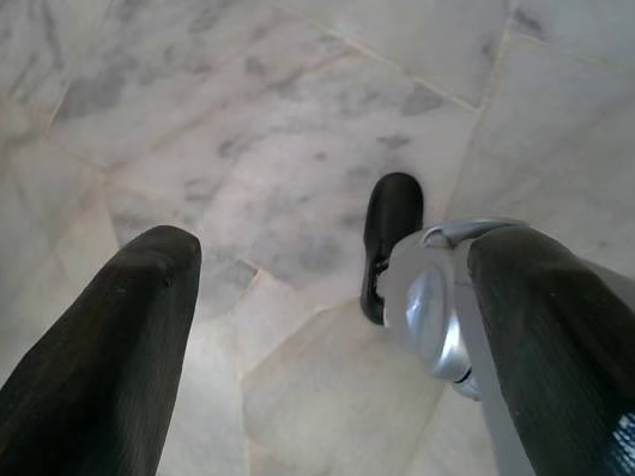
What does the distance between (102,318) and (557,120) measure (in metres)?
0.647

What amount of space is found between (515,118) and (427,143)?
0.369ft

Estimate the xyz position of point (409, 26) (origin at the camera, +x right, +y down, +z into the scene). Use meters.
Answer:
(0.115, -0.265, 0.602)

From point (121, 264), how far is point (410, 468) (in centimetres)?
67.3

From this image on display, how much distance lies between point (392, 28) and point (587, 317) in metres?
0.607

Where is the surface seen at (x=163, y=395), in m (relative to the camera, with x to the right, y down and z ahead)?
(-0.025, 0.025, 0.079)

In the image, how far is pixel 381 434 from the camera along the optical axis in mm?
657

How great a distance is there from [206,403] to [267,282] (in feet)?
0.628

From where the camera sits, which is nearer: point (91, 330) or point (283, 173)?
point (91, 330)

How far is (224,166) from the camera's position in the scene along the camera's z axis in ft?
2.094

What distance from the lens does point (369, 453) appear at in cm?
66.1

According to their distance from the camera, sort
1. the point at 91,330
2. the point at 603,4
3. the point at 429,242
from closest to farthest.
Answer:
the point at 91,330 → the point at 429,242 → the point at 603,4

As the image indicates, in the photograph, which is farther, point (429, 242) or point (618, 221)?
point (618, 221)

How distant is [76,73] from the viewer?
64.2cm

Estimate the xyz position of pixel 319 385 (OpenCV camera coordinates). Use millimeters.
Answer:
(1, 197, 658)

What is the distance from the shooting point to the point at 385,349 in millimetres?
646

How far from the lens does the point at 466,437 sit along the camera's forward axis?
64.9 cm

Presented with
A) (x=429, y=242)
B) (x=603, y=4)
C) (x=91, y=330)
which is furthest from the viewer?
(x=603, y=4)

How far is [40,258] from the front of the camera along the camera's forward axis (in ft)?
2.235

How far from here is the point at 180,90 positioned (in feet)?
2.075

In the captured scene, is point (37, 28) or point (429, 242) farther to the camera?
point (37, 28)

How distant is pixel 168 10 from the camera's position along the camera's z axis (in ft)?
2.043

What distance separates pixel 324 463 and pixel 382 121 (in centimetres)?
46.2
